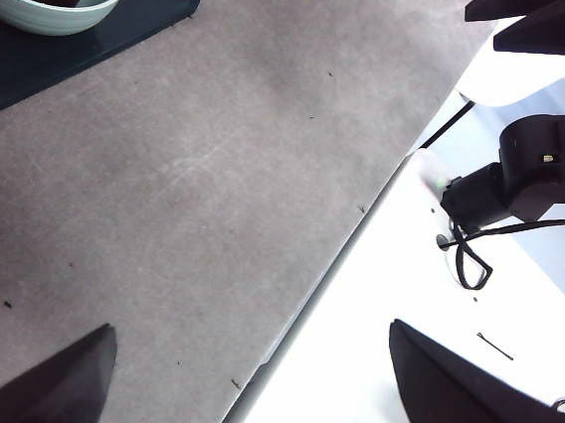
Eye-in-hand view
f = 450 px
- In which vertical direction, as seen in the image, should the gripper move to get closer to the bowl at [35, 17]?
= up
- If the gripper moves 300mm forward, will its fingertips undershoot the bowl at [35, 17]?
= No
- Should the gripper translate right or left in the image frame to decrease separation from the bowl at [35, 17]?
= left
